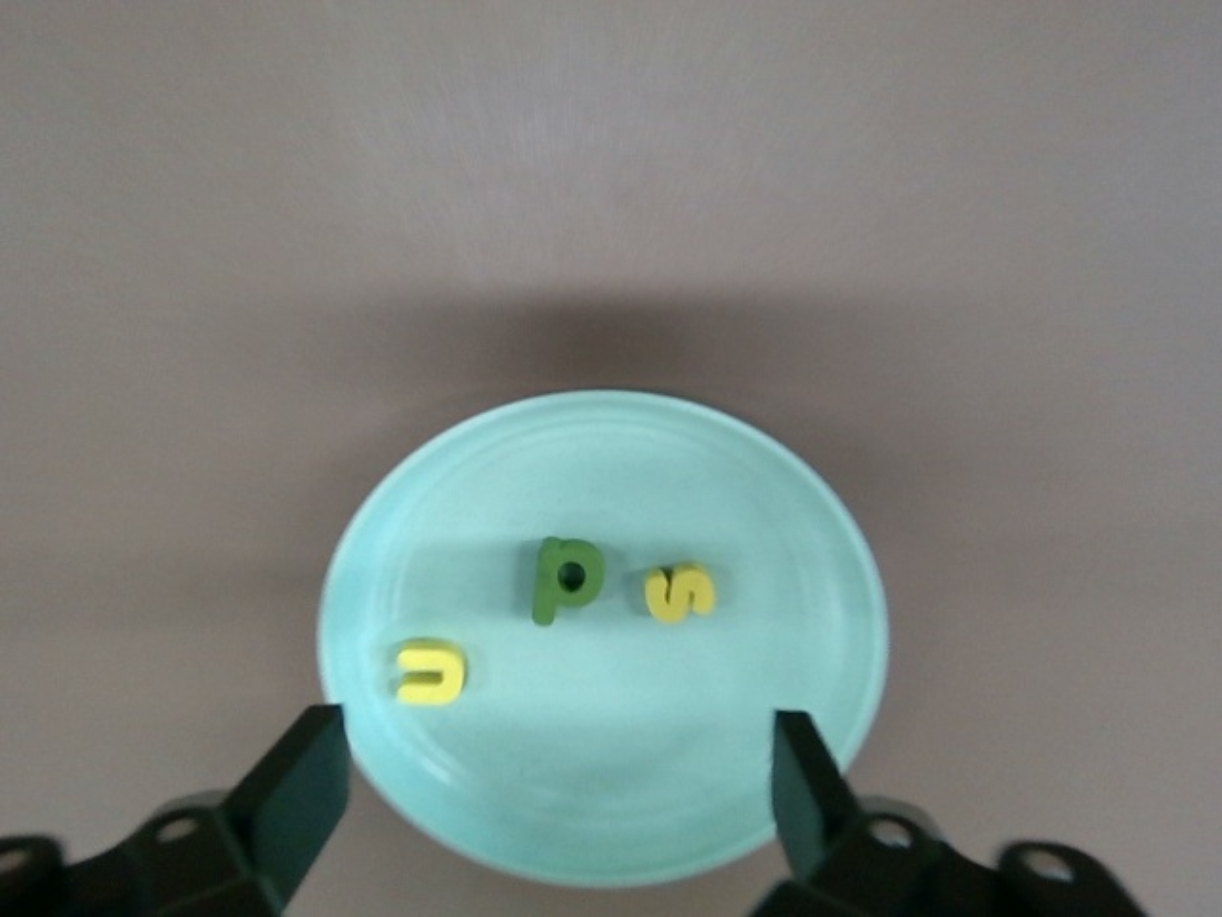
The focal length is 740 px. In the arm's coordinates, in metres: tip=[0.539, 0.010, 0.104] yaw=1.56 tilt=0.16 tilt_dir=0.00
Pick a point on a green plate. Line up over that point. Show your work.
Green plate: pixel (802, 533)
Spot straight below the gripper: (581, 553)
Gap right in the picture ≈ 0.077 m
Gap up in the picture ≈ 0.007 m
Picture right, in the arm's axes = (cos(yaw), sin(yaw)) = (cos(1.56), sin(1.56)) = (0.011, 1.000)
Picture up, in the arm's axes = (-sin(yaw), cos(yaw)) = (-1.000, 0.011)
Move = gap right × picture right + gap up × picture up = 0.077 × (0.011, 1.000) + 0.007 × (-1.000, 0.011) = (-0.006, 0.077) m
Target = tip + move = (0.539, 0.010) + (-0.006, 0.077) = (0.533, 0.087) m
Distance to move = √((-0.006)² + 0.077²) = 0.077 m
Already lined up (within 0.02 m)? 0.077 ≥ 0.02, so no
